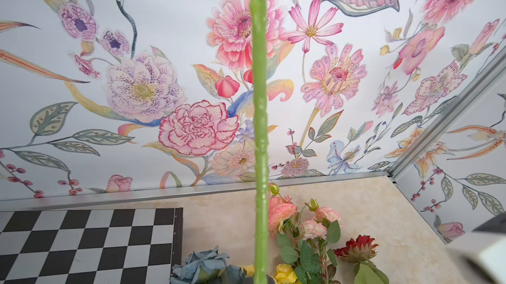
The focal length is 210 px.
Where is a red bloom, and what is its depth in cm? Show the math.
Location: (357, 252)
Edge pixels: (341, 258), (371, 243)
Span in pixels = sqrt((371 - 341)^2 + (258 - 243)^2) = 34 px
Physical span: about 7.3 cm
Distance from the camera = focal length * physical span / span in pixels = 210 * 7.3 / 34 = 45.1 cm
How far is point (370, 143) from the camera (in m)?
0.650
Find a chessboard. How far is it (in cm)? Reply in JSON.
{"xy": [59, 266], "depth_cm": 31.3}
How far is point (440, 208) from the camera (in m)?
0.698
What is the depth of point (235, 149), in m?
0.490
